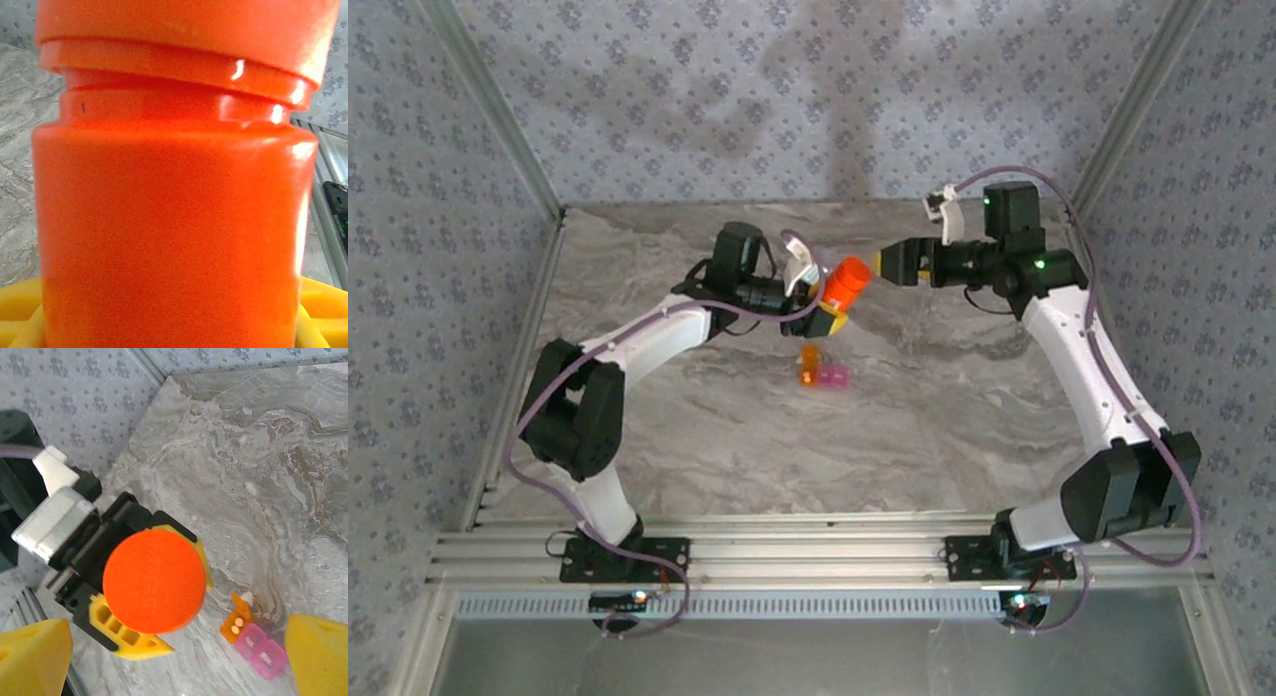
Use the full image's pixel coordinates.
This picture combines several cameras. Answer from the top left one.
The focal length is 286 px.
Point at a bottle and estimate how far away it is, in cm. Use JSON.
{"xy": [170, 217], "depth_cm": 4.6}
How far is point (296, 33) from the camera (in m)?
0.047
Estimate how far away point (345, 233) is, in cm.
42.8
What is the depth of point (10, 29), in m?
0.623
